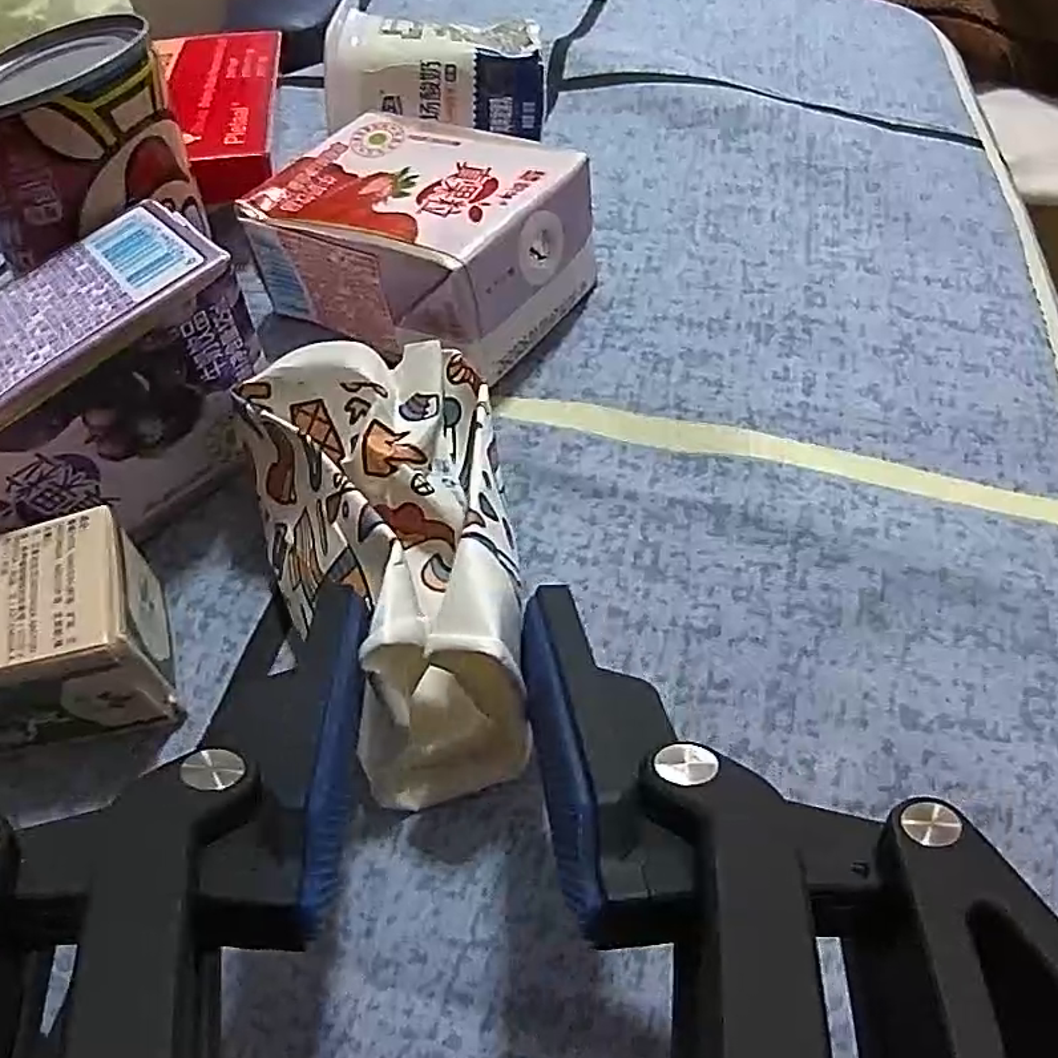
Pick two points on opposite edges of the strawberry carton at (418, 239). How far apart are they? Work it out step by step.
True span ≈ 8.7 cm
Edges: (240, 199), (594, 279)
Span in pixels = sqrt((594 - 240)^2 + (279 - 199)^2) = 363 px
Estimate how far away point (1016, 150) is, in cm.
41.7
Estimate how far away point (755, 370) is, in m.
0.17
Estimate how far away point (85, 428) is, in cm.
14.1
